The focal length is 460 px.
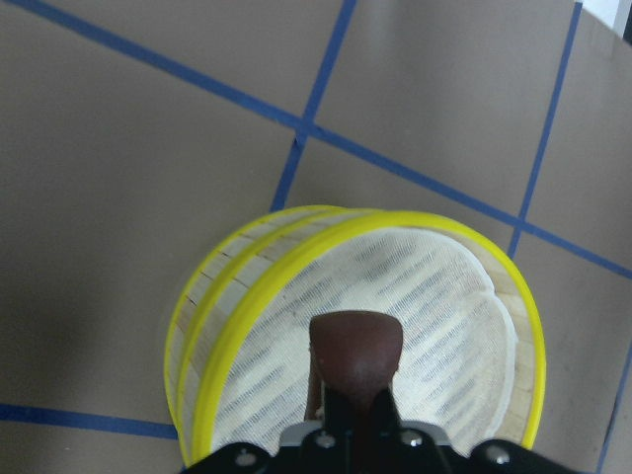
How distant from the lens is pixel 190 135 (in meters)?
0.31

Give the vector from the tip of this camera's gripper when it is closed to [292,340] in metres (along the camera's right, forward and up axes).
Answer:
(-0.027, 0.098, 0.000)

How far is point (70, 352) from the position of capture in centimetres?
29.0

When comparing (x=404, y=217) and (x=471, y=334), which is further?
(x=471, y=334)

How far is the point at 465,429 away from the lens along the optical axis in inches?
12.51

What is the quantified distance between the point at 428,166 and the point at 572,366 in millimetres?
291

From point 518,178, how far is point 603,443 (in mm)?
343

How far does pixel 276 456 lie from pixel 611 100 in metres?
0.54

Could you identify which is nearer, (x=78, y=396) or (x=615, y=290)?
(x=78, y=396)

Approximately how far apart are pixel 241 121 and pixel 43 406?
0.23m

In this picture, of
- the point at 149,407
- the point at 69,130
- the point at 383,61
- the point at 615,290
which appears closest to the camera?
the point at 69,130

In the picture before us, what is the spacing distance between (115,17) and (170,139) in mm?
81

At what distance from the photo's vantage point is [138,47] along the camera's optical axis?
29.4cm

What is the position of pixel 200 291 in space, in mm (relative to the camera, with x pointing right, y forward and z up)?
(-74, 283, -35)

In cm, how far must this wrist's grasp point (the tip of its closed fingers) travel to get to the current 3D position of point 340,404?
2.6

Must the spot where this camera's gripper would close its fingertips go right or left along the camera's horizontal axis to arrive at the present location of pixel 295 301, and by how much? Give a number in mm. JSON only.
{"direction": "left", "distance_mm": 26}

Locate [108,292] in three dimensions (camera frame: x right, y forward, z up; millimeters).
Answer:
(-138, 297, -37)

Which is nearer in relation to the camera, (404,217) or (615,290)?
(404,217)

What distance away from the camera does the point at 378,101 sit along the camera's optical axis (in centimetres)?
37.2

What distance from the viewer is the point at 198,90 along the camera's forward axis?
312 millimetres

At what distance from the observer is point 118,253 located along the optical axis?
29.8 cm

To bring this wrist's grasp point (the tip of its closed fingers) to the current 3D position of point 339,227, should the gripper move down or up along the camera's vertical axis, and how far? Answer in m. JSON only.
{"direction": "up", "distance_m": 0.063}

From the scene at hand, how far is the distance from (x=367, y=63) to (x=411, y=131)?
0.07 meters

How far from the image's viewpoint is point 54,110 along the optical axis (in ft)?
0.91

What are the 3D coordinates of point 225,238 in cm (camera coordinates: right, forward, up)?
(-6.8, 32.6, -0.2)

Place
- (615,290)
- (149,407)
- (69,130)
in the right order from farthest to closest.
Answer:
(615,290)
(149,407)
(69,130)

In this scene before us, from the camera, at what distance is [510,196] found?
44.1 cm
